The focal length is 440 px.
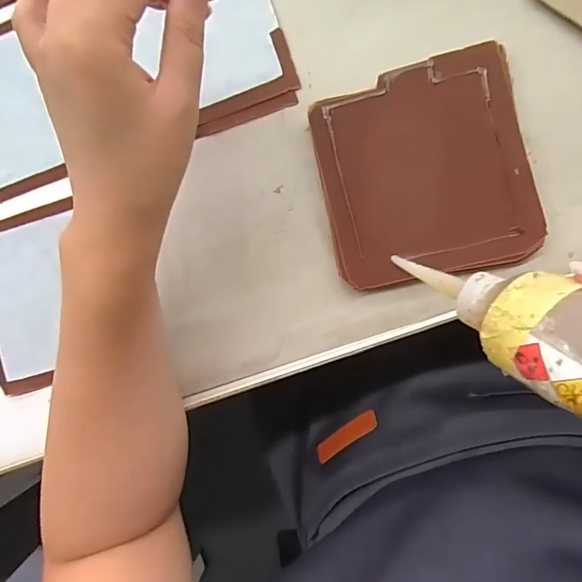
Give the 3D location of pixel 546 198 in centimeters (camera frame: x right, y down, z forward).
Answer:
(16.8, -6.2, 28.2)

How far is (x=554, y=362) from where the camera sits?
0.182 m

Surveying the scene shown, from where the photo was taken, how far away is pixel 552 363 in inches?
7.18

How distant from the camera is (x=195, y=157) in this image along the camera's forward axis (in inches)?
12.00

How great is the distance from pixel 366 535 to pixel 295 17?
340mm

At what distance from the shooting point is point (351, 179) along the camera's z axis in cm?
28.8

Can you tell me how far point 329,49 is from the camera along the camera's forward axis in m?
0.293

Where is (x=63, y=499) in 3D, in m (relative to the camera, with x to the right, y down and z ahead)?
(-0.135, 0.123, 0.274)

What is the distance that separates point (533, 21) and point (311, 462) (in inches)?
15.35

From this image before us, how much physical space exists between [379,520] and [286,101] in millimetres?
280

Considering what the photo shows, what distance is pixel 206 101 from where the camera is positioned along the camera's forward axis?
0.985ft

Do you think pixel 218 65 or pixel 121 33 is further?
pixel 218 65

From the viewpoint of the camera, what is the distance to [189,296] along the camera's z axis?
12.09 inches

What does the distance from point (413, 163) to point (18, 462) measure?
370 mm

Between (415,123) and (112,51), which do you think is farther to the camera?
(415,123)

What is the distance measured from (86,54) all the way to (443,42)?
0.227 meters

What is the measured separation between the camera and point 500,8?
0.906ft

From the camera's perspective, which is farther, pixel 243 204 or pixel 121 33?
pixel 243 204

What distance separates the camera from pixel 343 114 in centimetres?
28.5

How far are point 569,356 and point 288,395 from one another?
33.8cm

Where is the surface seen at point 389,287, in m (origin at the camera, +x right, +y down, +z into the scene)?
(0.066, -0.003, 0.289)
